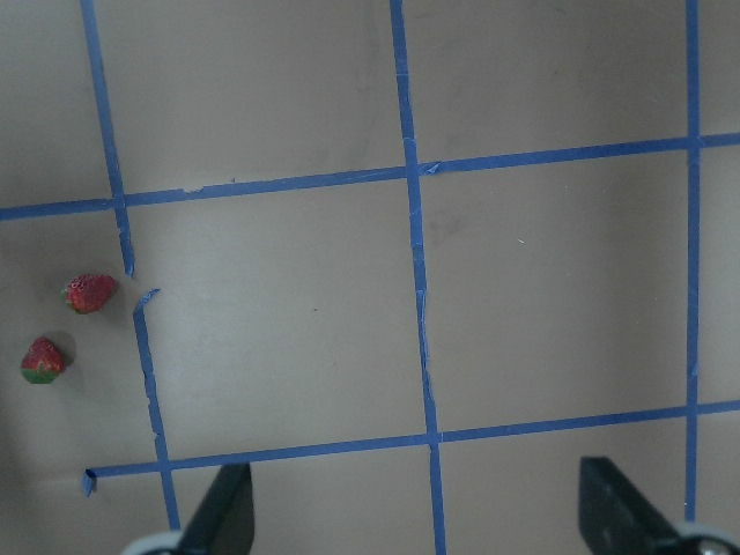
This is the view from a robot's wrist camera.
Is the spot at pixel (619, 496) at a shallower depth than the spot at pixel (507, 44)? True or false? true
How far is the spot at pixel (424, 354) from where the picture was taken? Somewhere near 47.3 centimetres.
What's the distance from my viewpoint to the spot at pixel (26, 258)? Around 45.0 centimetres.
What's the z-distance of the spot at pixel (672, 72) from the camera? Estimated at 43.5 centimetres.
